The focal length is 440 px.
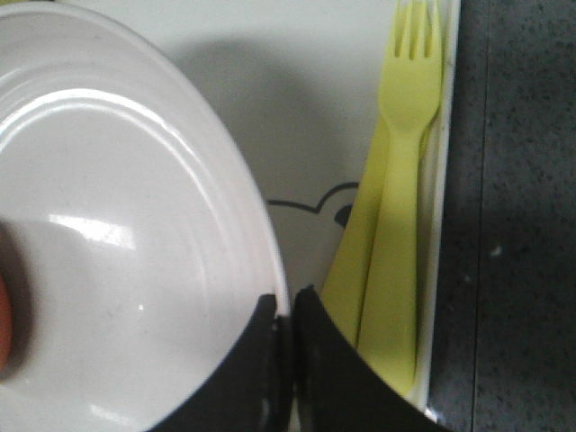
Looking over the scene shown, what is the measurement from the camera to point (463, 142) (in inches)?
7.42

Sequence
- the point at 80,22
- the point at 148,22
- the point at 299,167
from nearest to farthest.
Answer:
the point at 80,22, the point at 299,167, the point at 148,22

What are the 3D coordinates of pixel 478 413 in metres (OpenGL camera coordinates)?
(0.074, -0.080, -0.172)

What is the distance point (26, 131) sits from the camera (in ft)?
0.542

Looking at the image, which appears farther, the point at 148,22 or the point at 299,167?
the point at 148,22

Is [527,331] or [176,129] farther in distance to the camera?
[527,331]

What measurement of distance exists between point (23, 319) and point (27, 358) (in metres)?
0.015

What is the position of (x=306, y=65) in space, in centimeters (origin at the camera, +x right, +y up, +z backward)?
(1.0, 6.7, -21.4)

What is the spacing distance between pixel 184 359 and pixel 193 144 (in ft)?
0.232

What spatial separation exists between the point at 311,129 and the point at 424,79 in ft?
0.175

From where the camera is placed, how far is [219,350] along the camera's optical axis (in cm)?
14.2

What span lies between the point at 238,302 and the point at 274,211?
0.075 meters

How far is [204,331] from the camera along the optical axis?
14.5 centimetres

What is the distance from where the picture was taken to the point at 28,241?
0.171 meters

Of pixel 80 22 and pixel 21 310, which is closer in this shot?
pixel 80 22

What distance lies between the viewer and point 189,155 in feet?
0.468

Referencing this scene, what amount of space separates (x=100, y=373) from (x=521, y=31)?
21.5 centimetres

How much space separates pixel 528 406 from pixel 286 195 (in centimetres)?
12.7

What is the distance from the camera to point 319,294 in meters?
0.195

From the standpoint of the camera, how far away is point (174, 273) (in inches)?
5.92

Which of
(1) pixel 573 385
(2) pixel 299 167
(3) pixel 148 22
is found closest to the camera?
(1) pixel 573 385

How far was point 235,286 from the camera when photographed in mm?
140

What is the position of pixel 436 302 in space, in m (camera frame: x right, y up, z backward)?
(0.062, -0.040, -0.182)
